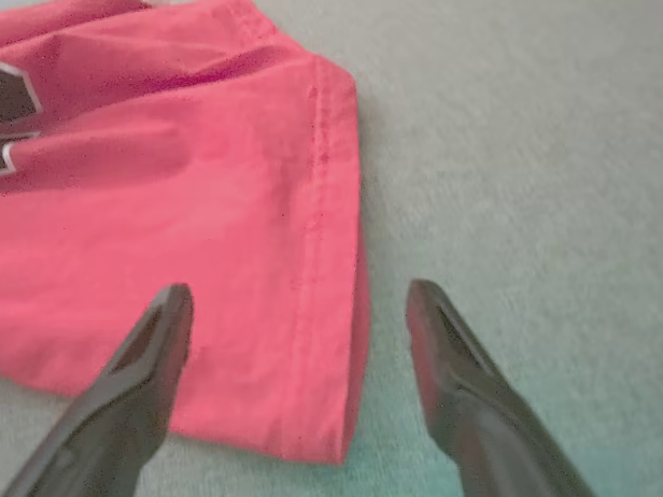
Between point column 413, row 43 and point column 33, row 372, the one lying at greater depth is point column 413, row 43.
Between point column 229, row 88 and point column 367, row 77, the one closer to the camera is point column 229, row 88.
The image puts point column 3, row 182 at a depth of 8 inches.
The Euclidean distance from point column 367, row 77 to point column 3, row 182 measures 6 inches.
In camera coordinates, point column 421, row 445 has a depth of 5 inches.
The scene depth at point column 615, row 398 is 6 inches.
